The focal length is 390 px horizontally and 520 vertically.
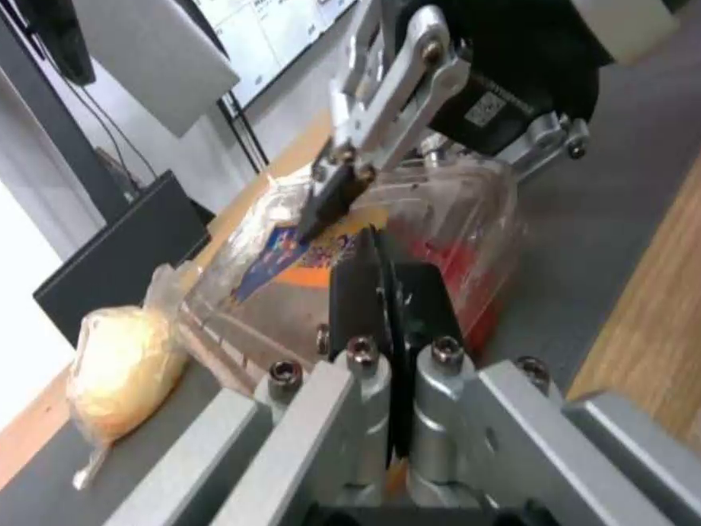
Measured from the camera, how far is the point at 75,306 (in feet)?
1.499

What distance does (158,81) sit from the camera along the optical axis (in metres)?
1.640

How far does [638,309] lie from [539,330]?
0.090 ft

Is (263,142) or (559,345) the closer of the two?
(559,345)

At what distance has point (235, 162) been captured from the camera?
289.3 cm

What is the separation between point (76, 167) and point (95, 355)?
58.6 centimetres

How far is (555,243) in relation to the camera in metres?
0.149

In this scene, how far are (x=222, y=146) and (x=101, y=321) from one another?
2772 mm

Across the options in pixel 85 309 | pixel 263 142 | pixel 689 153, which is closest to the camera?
pixel 689 153

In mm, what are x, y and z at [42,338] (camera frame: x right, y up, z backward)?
(-479, -88, -584)

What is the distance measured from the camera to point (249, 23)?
269.9 centimetres

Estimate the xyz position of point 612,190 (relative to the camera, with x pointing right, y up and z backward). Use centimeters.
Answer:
(10.1, 2.1, -14.9)

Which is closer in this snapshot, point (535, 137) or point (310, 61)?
point (535, 137)

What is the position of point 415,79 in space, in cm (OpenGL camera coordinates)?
(1.7, 3.6, -10.0)

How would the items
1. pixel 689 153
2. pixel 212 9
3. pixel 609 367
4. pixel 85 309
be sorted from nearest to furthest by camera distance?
pixel 609 367, pixel 689 153, pixel 85 309, pixel 212 9

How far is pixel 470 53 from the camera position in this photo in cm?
9.6

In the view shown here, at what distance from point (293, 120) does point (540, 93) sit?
10.376 ft

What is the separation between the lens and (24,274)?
56.8 cm

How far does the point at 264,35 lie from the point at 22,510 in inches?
111.71

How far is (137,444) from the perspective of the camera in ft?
0.802

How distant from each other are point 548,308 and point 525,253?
2.9cm

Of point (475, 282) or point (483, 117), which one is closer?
point (483, 117)

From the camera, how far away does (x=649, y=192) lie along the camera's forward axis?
0.138m
